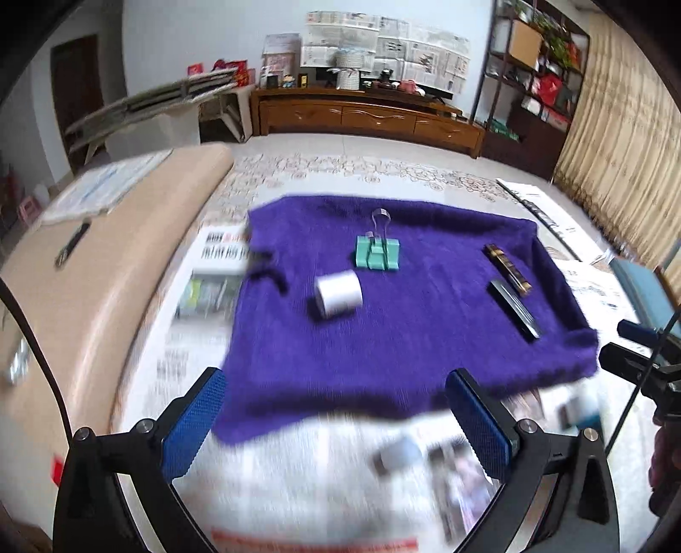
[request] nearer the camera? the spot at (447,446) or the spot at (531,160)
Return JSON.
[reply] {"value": "spot at (447,446)"}
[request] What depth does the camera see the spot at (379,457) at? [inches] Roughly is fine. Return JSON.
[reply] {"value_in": 6}
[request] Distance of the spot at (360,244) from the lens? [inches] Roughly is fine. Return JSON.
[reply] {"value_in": 10}
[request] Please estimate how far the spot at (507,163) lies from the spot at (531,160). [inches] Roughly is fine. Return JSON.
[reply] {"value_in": 12}
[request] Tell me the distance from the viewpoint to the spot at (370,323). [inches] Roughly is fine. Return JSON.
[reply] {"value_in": 8}
